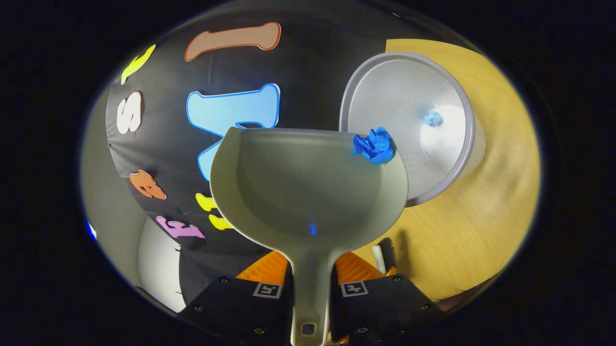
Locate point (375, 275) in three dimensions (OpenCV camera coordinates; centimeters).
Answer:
(4.5, 6.2, 7.8)

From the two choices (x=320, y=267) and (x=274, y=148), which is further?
(x=274, y=148)

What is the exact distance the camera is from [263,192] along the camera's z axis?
0.147m

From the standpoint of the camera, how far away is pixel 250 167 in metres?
0.152

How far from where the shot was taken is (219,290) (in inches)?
2.24

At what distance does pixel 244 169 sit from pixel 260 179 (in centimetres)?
2.0

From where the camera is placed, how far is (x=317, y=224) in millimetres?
140

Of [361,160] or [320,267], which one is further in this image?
[361,160]

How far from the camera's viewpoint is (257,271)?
8.8cm

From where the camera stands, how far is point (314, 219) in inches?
5.57

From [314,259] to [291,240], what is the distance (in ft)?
0.095

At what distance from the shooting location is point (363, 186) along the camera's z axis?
14.9 centimetres

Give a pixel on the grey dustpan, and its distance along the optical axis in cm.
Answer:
[298, 187], 14.9 cm

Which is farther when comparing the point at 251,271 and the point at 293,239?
the point at 293,239

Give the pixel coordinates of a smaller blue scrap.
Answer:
(432,118)

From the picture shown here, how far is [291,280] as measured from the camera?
8.6 centimetres

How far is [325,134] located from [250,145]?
8.2 cm

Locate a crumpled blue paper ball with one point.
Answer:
(375, 145)

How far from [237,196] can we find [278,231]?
0.052 metres

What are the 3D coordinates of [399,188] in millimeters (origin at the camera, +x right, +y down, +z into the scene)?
(87, 0, 127)
